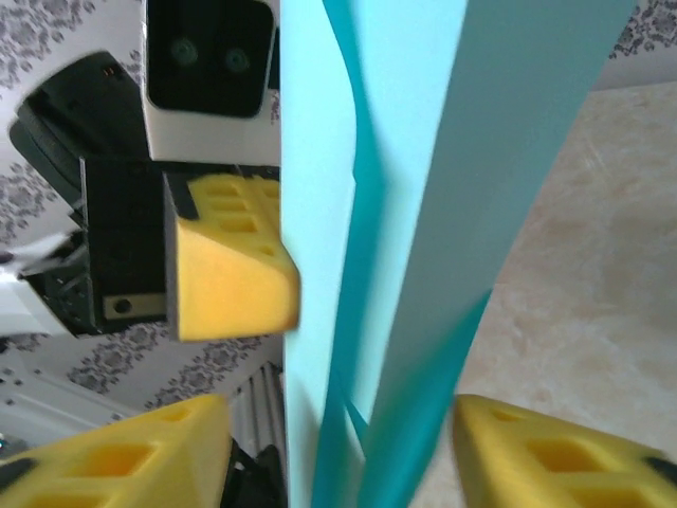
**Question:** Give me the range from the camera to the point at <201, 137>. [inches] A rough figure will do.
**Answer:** 6 inches

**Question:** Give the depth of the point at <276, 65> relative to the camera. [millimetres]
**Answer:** 158 millimetres

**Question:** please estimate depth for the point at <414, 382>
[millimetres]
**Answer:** 80 millimetres

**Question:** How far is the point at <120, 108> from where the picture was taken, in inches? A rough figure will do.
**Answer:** 8 inches

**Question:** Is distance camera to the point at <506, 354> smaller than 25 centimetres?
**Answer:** nope

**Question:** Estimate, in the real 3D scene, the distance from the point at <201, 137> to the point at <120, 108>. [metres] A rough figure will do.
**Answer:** 0.08 metres

